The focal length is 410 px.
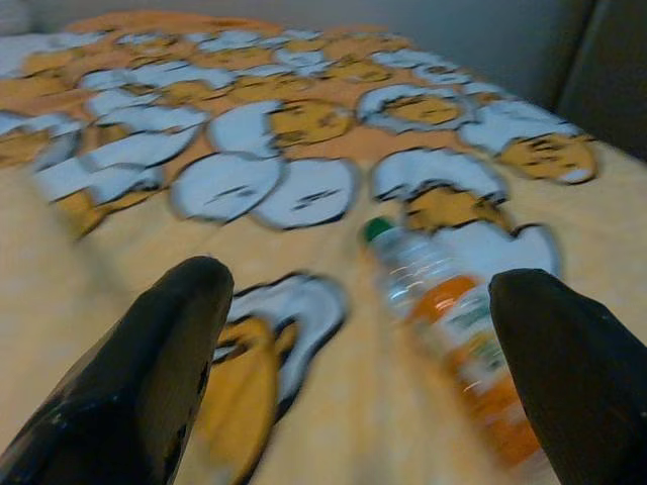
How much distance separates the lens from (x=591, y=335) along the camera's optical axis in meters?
0.067

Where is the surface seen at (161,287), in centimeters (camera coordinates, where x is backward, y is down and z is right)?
(-8.0, 0.9, -3.3)

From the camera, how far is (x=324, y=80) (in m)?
0.634

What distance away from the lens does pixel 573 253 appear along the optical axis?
0.965 ft

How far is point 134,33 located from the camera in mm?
864

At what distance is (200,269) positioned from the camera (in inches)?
3.58

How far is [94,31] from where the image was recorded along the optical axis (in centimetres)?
87.4

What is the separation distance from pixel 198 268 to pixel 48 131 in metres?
0.478

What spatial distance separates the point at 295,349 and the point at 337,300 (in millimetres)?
44

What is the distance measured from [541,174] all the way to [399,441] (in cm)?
30.6

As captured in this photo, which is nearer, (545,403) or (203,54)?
(545,403)

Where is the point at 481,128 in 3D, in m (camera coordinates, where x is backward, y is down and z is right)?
(-0.477, -0.134, 0.182)

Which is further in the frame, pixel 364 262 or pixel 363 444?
pixel 364 262

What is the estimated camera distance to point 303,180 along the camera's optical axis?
369 mm

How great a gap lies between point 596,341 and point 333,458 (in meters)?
0.147

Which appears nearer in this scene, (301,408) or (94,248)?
(301,408)

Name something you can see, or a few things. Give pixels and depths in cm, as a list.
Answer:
- plastic bottle (444, 303): 22.5 cm

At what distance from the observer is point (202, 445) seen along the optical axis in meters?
0.179
